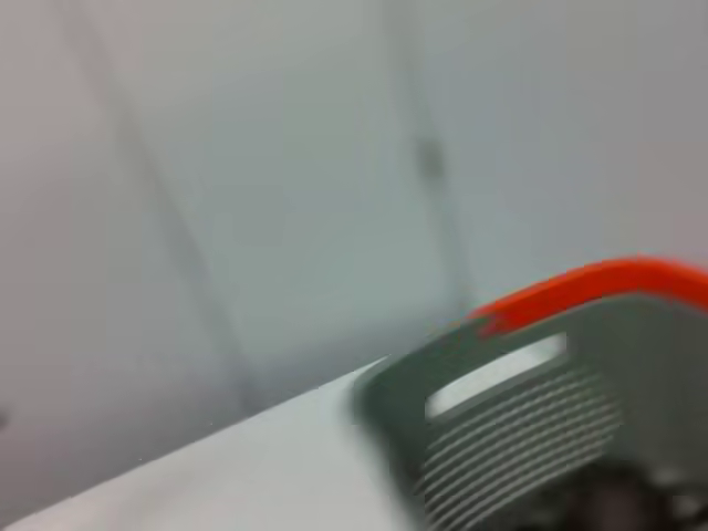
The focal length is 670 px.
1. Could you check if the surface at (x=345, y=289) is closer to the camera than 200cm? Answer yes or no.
Yes.
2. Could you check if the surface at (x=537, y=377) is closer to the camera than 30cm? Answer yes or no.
No.
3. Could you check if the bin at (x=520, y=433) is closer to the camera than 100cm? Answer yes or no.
Yes.
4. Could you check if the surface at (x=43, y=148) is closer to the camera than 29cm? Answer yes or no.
No.
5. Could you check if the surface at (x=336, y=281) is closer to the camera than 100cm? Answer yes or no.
Yes.
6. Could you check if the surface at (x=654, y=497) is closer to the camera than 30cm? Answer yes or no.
No.
